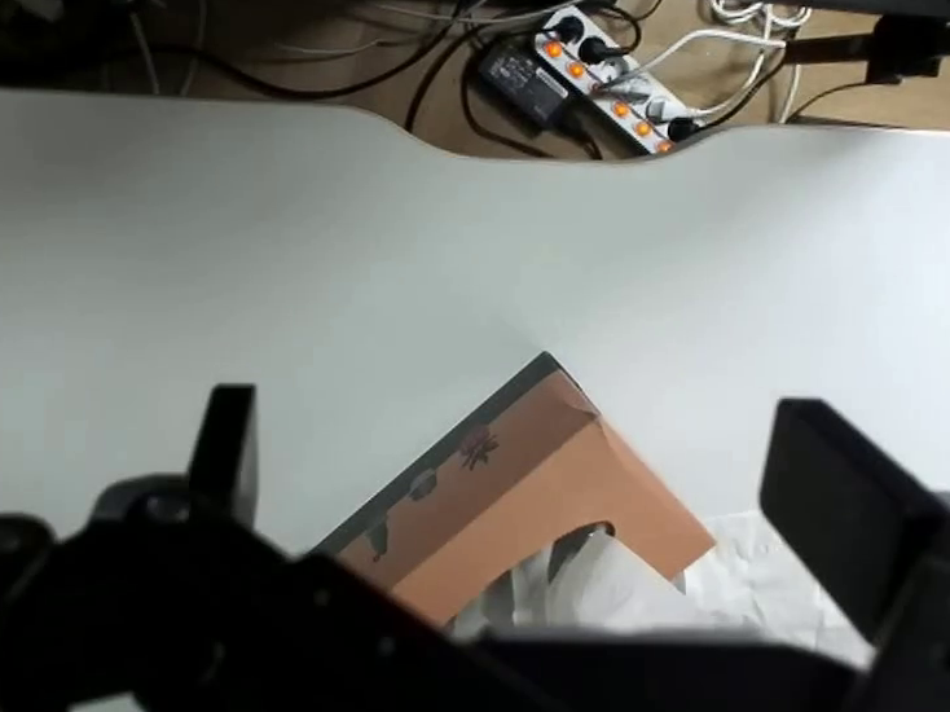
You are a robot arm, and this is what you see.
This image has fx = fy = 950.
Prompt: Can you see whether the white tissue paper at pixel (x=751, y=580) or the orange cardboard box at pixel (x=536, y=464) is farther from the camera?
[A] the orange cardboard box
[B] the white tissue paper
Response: B

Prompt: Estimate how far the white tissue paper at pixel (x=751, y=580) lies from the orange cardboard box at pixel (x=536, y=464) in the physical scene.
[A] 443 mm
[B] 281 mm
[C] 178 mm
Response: B

